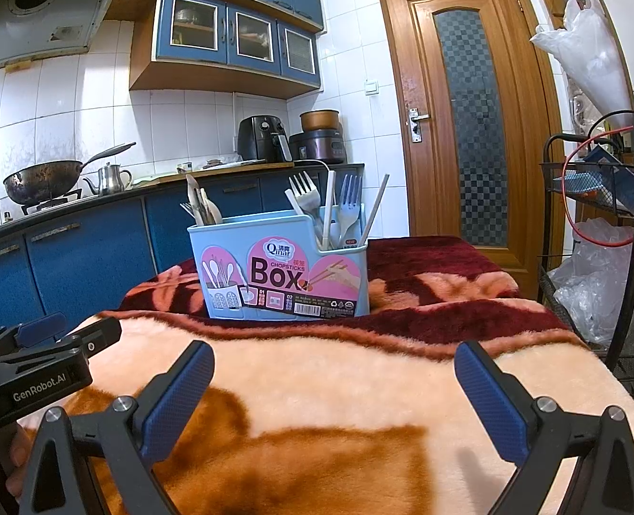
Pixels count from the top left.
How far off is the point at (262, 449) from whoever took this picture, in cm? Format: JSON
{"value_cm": 13.7}

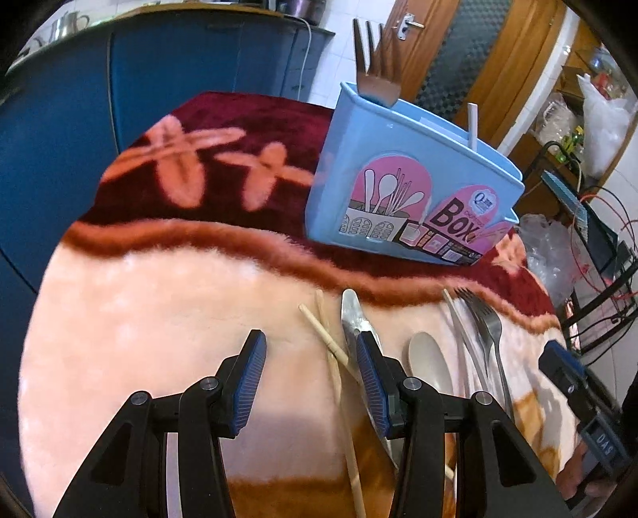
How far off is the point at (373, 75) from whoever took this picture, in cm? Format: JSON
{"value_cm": 8.6}

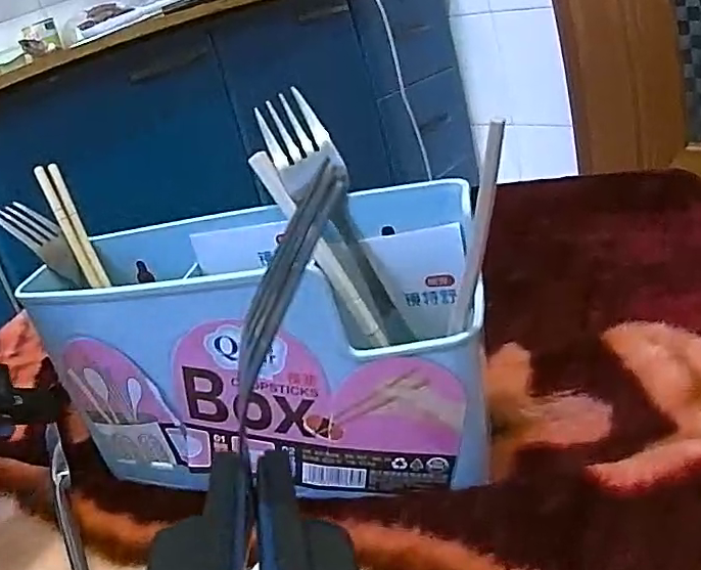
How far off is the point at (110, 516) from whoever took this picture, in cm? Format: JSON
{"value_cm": 25.6}

